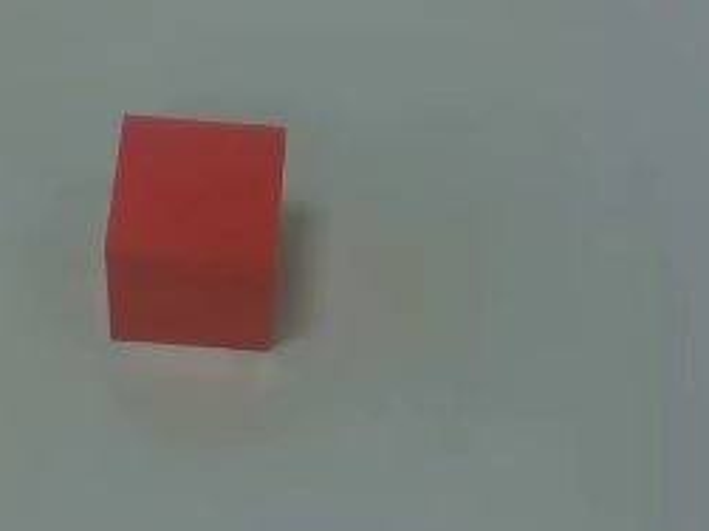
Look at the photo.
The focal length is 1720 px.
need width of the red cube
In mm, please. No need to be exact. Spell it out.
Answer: forty-one millimetres
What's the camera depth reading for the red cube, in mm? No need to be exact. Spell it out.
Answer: three hundred ninety-five millimetres
